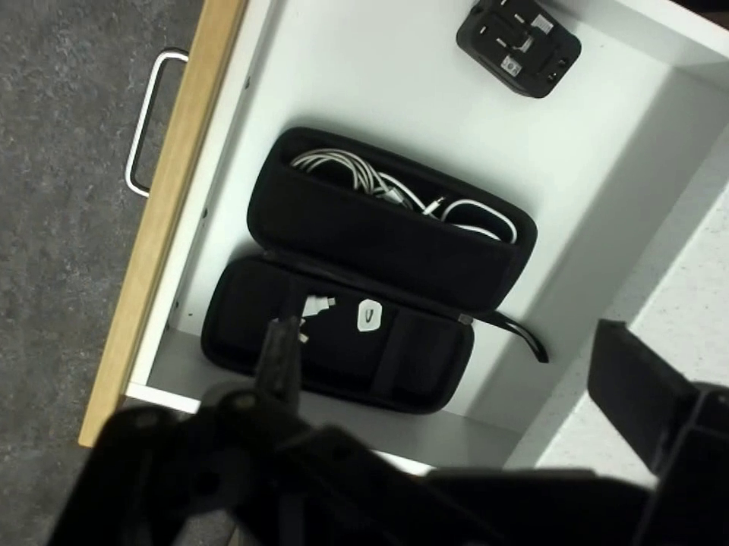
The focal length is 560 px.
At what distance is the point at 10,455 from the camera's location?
131.4 cm

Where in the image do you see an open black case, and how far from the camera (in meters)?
(380, 243), 0.470 meters

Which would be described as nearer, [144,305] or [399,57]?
[144,305]

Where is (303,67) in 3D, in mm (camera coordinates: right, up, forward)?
(-47, 158, 427)

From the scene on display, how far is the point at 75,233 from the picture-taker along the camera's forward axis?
115.9 centimetres

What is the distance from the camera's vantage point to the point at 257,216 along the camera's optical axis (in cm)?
44.8

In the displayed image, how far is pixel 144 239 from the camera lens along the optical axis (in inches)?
13.56

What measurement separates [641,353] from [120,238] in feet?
3.924

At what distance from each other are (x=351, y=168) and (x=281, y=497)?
1.228 ft

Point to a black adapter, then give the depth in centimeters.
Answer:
(515, 45), 41.4 centimeters

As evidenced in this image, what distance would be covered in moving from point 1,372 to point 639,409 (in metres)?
1.442

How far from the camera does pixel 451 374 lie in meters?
0.525

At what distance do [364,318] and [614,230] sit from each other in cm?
23.1

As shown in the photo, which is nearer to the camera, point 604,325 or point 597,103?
point 604,325

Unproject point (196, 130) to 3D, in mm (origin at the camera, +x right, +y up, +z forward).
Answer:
(-99, 84, 322)

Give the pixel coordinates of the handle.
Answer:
(141, 123)

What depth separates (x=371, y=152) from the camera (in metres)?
0.444

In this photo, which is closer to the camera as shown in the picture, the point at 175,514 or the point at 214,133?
the point at 175,514

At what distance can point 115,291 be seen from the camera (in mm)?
1216

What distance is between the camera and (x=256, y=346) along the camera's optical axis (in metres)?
0.502
